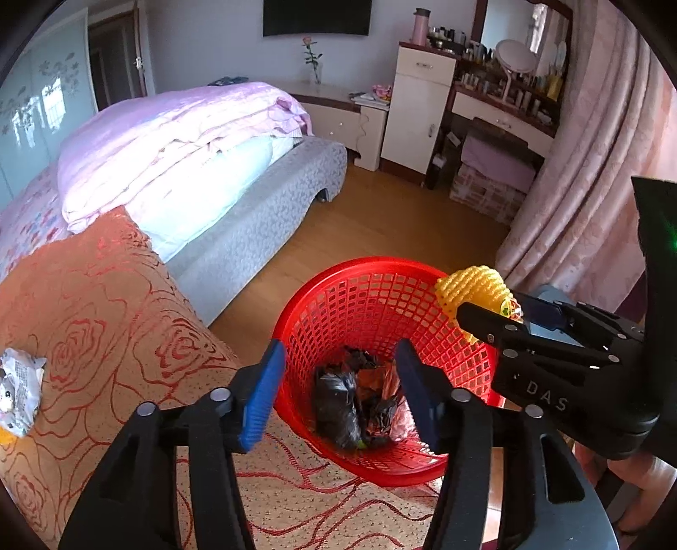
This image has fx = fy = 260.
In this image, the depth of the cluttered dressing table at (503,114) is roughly 82.4 cm.
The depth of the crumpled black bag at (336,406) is 26.1 cm.
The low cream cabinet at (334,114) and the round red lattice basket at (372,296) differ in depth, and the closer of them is the round red lattice basket.
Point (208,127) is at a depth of 57.3 cm.
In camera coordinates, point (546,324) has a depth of 13.6 cm.
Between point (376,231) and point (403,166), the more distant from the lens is point (403,166).
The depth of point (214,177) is 64.5 cm.
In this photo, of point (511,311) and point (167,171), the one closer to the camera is point (511,311).
